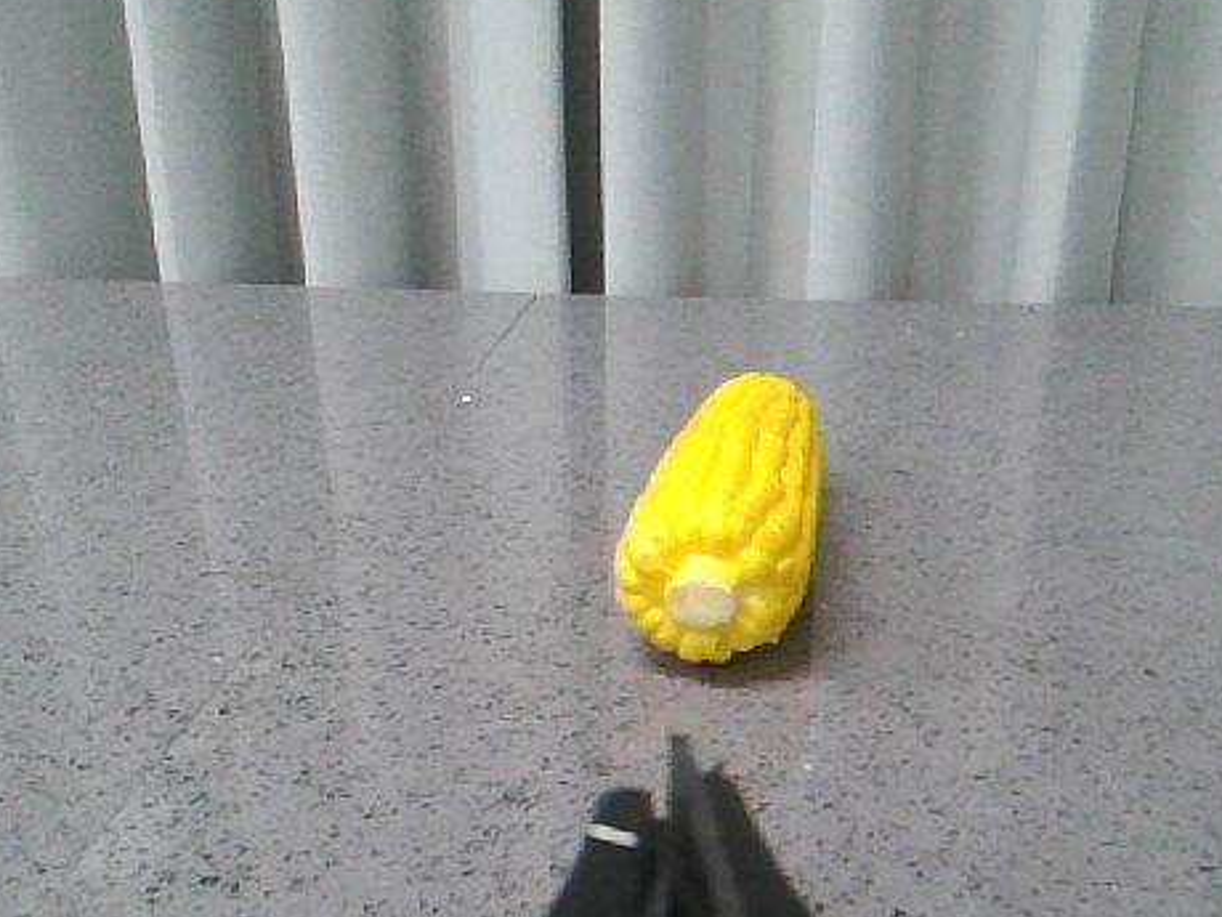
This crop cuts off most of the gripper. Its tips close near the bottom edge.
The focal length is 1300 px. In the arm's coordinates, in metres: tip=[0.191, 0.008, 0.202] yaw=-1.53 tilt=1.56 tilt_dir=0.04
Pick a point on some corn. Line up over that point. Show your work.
Corn: at (726, 516)
Going straight down, the gripper lands: below the picture
Offset right in the picture ≈ 0.012 m
Offset up in the picture ≈ 0.208 m
Picture right, in the arm's axes = (cos(yaw), sin(yaw)) = (cos(-1.53), sin(-1.53)) = (0.041, -0.999)
Picture up, in the arm's axes = (-sin(yaw), cos(yaw)) = (0.999, 0.041)
Move = offset right · picture right + offset up · picture up = 0.012 · (0.041, -0.999) + 0.208 · (0.999, 0.041) = (0.208, -0.003) m
Goal = tip + move = (0.191, 0.008) + (0.208, -0.003) = (0.399, 0.005) m
Length of the move = √(0.208² + (-0.003)²) = 0.208 m
Lined up to begin with (within 0.02 m)? 0.208 ≥ 0.02, so no
